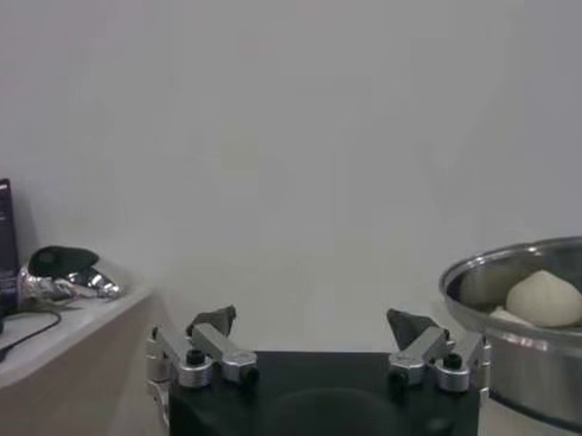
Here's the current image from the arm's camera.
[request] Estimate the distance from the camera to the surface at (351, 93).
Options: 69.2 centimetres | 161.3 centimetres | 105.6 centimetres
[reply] 69.2 centimetres
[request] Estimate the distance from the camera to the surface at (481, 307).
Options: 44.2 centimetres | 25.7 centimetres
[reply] 44.2 centimetres
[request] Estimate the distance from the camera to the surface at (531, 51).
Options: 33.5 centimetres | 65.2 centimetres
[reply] 65.2 centimetres
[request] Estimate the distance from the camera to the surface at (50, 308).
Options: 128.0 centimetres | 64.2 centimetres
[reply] 64.2 centimetres
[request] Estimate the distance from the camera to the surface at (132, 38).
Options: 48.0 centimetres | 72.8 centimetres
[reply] 72.8 centimetres
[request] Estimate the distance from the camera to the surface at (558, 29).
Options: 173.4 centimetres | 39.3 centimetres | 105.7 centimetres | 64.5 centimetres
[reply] 64.5 centimetres
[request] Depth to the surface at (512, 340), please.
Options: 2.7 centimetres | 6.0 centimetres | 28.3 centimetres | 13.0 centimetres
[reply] 28.3 centimetres
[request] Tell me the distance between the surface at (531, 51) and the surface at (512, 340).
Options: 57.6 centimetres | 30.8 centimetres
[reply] 57.6 centimetres
